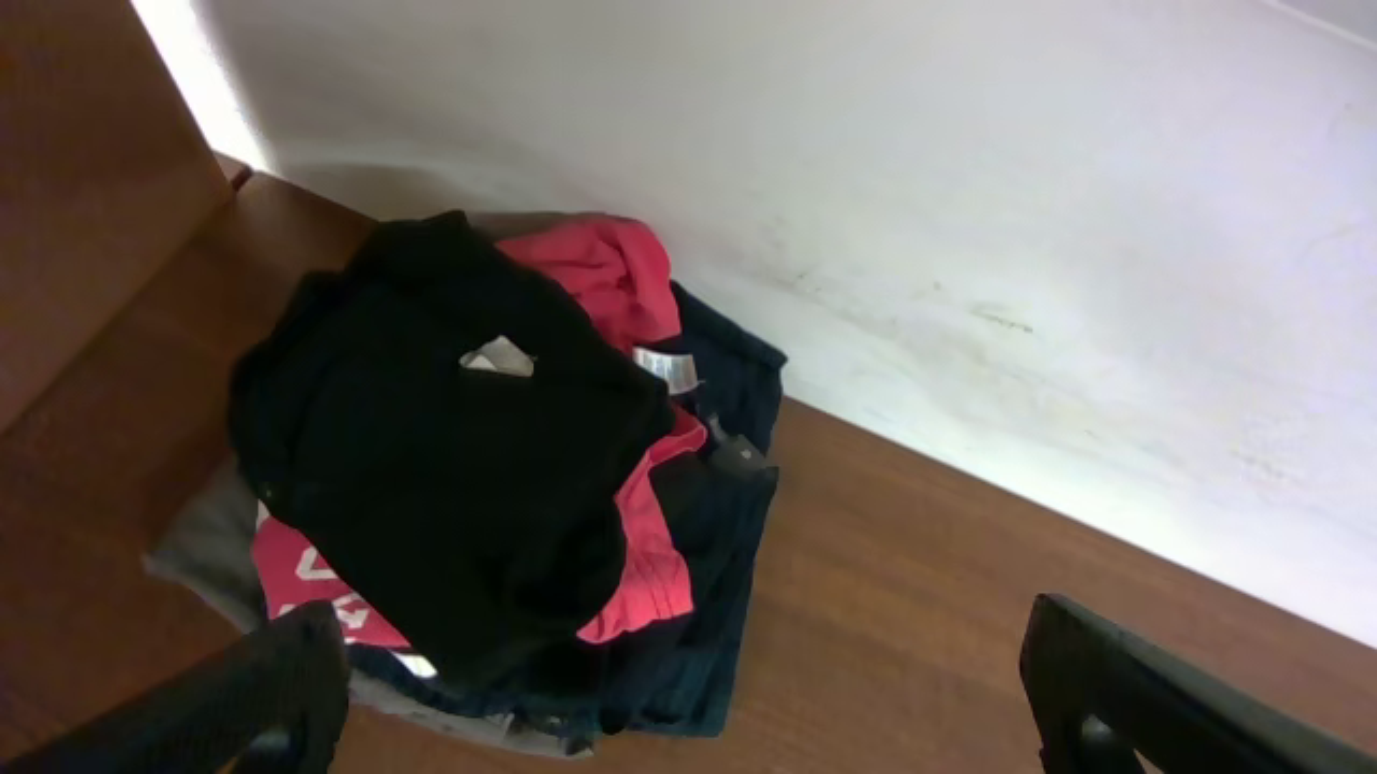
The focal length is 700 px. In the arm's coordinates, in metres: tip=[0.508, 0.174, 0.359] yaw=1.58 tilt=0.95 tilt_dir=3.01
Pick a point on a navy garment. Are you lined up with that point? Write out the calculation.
Navy garment: pixel (648, 680)
Going straight down, the gripper lands at: (569, 720)
Gap right in the image ~ 0.040 m
Gap up in the image ~ 0.020 m
Image right, in the arm's axes = (cos(yaw), sin(yaw)) = (cos(1.58), sin(1.58)) = (-0.009, 1.000)
Image up, in the arm's axes = (-sin(yaw), cos(yaw)) = (-1.000, -0.009)
Move = gap right * image right + gap up * image up = 0.040 * (-0.009, 1.000) + 0.020 * (-1.000, -0.009) = (-0.020, 0.040) m
Target = tip + move = (0.508, 0.174) + (-0.020, 0.040) = (0.488, 0.214) m
Length of the move = sqrt((-0.020)**2 + 0.040**2) = 0.045 m
Lined up (within 0.02 m)? 0.045 >= 0.02, so no
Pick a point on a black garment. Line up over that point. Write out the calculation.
Black garment: pixel (442, 469)
Going straight down, the gripper lands at: (569, 720)
Gap right in the image ~ -0.069 m
Gap up in the image ~ 0.096 m
Image right, in the arm's axes = (cos(yaw), sin(yaw)) = (cos(1.58), sin(1.58)) = (-0.009, 1.000)
Image up, in the arm's axes = (-sin(yaw), cos(yaw)) = (-1.000, -0.009)
Move = gap right * image right + gap up * image up = -0.069 * (-0.009, 1.000) + 0.096 * (-1.000, -0.009) = (-0.095, -0.070) m
Target = tip + move = (0.508, 0.174) + (-0.095, -0.070) = (0.413, 0.104) m
Length of the move = sqrt((-0.095)**2 + (-0.070)**2) = 0.118 m
Lined up before the move (within 0.02 m)? 0.118 >= 0.02, so no
